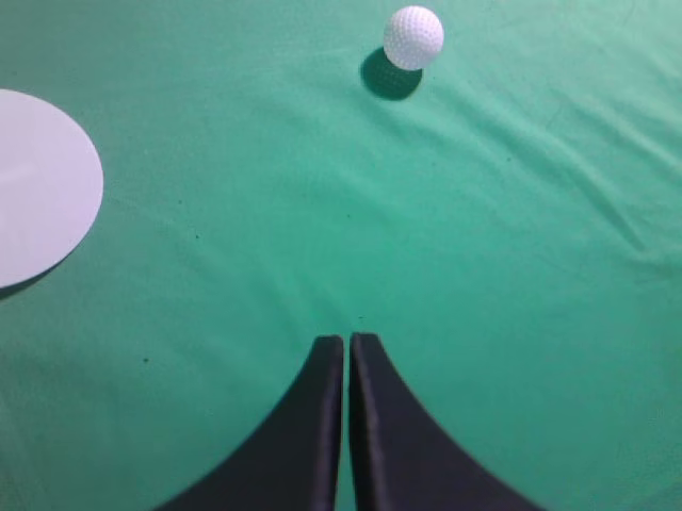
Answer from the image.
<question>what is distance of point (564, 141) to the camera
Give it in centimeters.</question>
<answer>36.8 centimeters</answer>
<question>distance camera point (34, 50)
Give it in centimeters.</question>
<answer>33.2 centimeters</answer>
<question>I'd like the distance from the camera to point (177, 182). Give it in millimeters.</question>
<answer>315 millimeters</answer>
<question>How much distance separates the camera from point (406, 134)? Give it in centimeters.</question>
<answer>35.1 centimeters</answer>
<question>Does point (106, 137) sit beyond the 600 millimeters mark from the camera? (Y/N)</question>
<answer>N</answer>
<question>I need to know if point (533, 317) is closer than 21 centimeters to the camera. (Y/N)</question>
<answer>N</answer>
